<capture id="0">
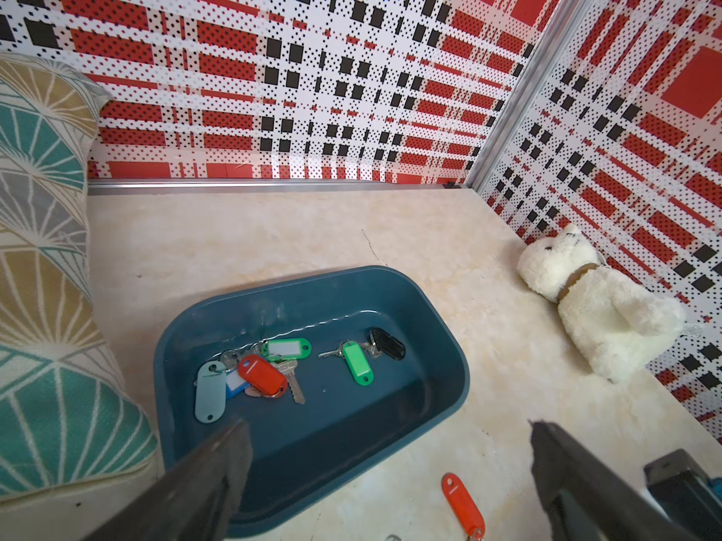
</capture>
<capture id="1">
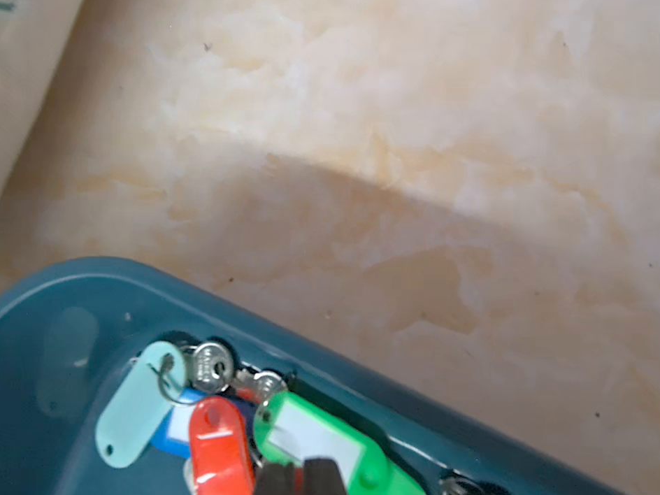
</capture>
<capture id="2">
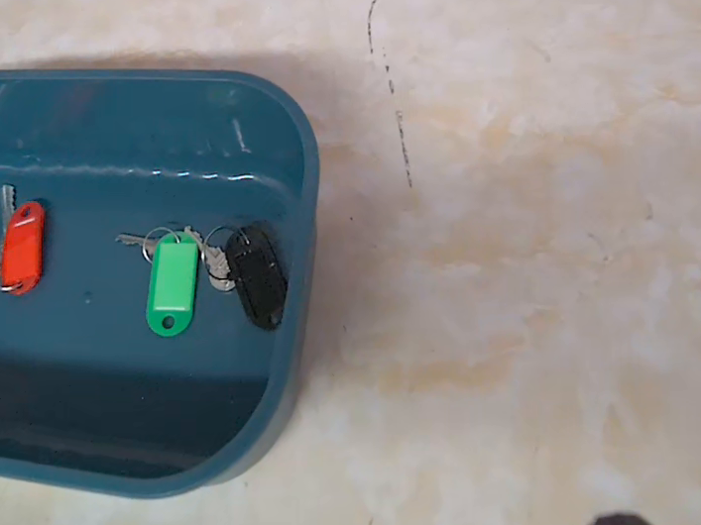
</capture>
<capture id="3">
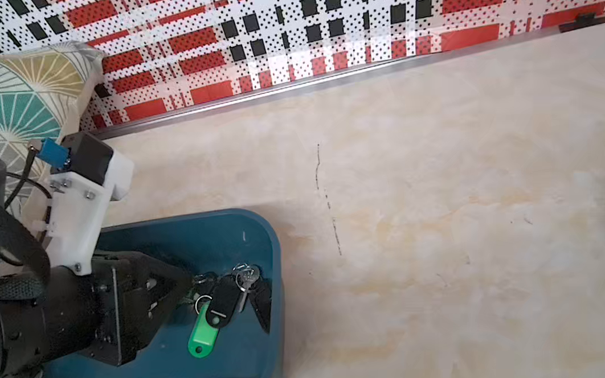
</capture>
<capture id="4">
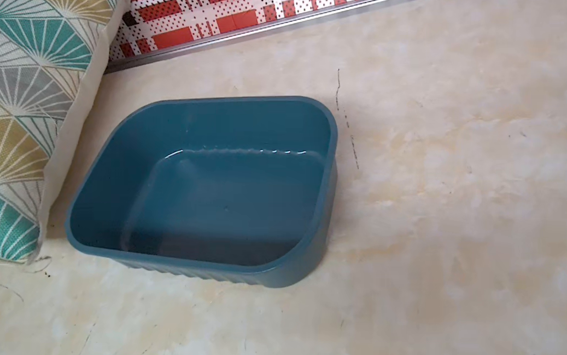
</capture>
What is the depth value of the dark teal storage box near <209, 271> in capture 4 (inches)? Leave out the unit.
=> 10.9
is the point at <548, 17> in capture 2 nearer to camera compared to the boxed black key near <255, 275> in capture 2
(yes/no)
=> No.
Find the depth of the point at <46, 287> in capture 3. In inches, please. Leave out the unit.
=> 8.1
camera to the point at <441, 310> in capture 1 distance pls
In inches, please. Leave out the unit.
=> 6.9
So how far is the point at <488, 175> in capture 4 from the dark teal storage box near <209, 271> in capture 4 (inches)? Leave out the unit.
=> 10.0
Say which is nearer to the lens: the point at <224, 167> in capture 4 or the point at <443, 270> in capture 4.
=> point at <443, 270> in capture 4
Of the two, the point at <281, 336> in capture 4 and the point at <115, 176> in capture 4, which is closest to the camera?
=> point at <281, 336> in capture 4
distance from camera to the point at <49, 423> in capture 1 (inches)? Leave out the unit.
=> 6.4
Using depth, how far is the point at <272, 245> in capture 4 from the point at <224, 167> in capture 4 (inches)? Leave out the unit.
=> 4.5
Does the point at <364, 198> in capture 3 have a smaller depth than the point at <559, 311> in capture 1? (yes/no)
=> No.
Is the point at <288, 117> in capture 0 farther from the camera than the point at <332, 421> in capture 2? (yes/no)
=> Yes.
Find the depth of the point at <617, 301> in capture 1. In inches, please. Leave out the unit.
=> 6.6
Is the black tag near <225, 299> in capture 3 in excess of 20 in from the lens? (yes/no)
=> No.
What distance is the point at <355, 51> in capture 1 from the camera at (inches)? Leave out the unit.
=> 8.0
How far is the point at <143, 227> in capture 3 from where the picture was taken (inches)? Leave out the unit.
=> 13.2
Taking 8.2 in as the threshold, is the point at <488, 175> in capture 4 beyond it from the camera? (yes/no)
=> Yes.
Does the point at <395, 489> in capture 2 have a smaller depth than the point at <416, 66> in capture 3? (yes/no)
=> Yes.
